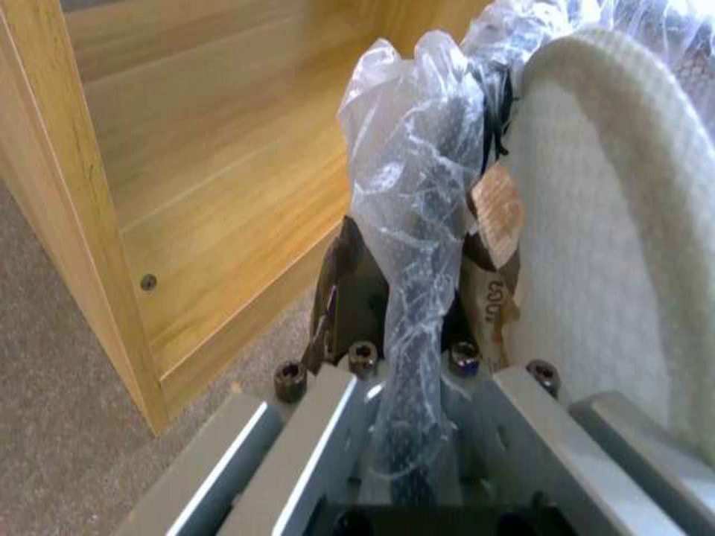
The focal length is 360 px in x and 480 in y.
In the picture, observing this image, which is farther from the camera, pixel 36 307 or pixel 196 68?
pixel 196 68

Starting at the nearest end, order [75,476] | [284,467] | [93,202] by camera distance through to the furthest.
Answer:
1. [284,467]
2. [93,202]
3. [75,476]

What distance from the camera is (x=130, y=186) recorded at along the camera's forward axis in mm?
379

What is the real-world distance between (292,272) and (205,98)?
0.216 metres

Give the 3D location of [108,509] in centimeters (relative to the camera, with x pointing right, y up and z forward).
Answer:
(-23.0, -16.6, 33.2)

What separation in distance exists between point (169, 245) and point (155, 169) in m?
0.081

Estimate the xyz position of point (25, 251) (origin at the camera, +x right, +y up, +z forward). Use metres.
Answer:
(-0.377, 0.016, 0.409)

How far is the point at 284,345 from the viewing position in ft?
1.485

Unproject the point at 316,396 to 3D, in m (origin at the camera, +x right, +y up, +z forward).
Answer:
(-0.009, -0.023, 0.087)

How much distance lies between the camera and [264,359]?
43.8 centimetres

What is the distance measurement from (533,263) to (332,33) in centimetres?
60.3

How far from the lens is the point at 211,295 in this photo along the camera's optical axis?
355mm

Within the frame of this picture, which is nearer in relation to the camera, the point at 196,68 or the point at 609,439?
the point at 609,439

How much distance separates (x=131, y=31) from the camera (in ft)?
1.569

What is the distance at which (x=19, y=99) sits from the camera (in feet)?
0.533

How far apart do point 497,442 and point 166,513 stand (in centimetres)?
7.3

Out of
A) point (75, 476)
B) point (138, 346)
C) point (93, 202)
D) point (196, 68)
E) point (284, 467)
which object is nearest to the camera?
point (284, 467)

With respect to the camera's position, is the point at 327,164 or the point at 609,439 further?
the point at 327,164

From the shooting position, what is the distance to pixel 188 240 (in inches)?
14.66

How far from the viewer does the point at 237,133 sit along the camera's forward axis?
1.508 ft

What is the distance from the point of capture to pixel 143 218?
36.7cm

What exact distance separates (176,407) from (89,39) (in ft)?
1.193

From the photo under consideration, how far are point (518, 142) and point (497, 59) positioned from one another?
0.075 ft
